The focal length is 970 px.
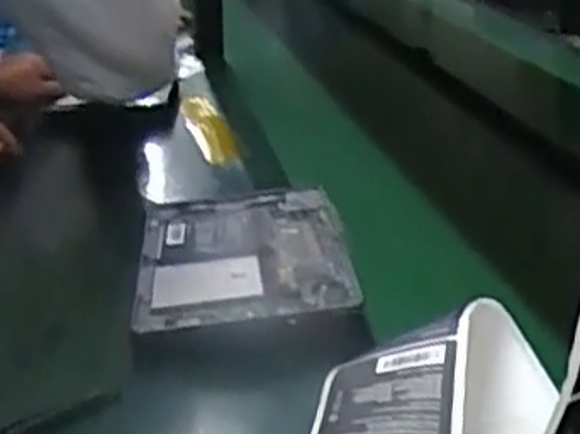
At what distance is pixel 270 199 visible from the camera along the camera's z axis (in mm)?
912

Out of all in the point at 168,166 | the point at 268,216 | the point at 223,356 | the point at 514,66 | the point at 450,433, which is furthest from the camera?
the point at 514,66

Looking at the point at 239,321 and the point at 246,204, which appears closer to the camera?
the point at 239,321

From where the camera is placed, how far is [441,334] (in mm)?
580

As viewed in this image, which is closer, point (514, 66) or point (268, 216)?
point (268, 216)

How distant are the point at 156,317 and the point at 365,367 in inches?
7.66

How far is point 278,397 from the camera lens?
0.654 meters

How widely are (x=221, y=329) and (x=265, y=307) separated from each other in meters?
0.038

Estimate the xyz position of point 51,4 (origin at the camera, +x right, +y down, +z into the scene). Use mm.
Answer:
(-222, -199, 904)

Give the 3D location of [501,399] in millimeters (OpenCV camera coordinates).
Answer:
(136, 117, 623)

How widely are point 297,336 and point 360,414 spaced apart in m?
0.136

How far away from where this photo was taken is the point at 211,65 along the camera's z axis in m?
1.602

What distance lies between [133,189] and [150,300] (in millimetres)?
496

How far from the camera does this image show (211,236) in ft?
2.829

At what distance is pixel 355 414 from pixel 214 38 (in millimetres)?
1183

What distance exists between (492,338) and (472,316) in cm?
2.4

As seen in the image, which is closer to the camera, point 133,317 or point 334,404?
point 334,404

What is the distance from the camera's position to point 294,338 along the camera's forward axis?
2.217 feet

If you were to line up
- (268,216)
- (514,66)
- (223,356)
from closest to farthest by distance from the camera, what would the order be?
(223,356) < (268,216) < (514,66)

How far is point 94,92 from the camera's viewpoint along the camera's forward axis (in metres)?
0.999

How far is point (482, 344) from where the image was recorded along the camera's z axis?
2.012 feet

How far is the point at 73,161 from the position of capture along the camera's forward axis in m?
1.302

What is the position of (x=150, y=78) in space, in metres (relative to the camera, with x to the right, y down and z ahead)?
(-0.143, -0.142, 0.994)
